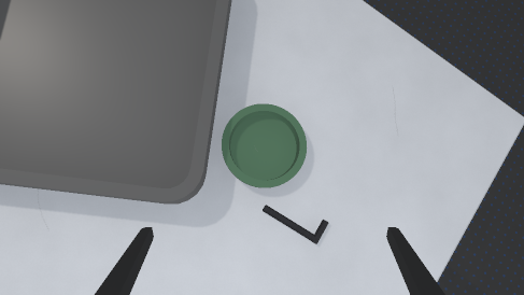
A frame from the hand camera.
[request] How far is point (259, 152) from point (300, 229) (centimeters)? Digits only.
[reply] 6
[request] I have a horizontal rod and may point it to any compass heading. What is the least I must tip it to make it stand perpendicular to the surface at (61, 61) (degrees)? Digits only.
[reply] 90
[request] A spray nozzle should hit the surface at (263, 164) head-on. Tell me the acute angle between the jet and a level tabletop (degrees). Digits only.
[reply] 90
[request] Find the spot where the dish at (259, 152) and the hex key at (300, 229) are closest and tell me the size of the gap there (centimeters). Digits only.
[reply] 1
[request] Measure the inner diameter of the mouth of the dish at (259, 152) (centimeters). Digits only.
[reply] 5
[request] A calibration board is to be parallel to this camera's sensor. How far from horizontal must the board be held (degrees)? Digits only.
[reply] 13
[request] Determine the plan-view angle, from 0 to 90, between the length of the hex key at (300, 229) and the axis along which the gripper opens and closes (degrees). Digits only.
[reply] 31
